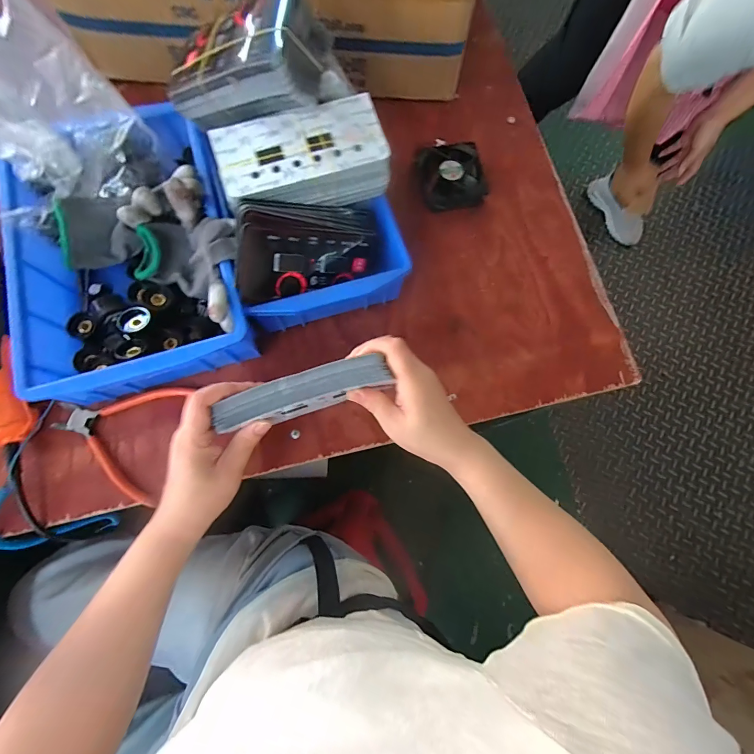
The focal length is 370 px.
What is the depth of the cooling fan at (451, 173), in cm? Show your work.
Edges: (415, 177), (485, 177)
Real span: about 9.1 cm
Apparent span = 485 - 415 = 70 px
Distance from the camera = focal length * real span / apparent span = 370 * 9.1 / 70 = 48.1 cm
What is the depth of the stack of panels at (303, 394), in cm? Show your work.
Edges: (211, 422), (388, 367)
Real span: about 16.2 cm
Apparent span = sqrt((388 - 211)^2 + (422 - 367)^2) = 185 px
Distance from the camera = focal length * real span / apparent span = 370 * 16.2 / 185 = 32.4 cm
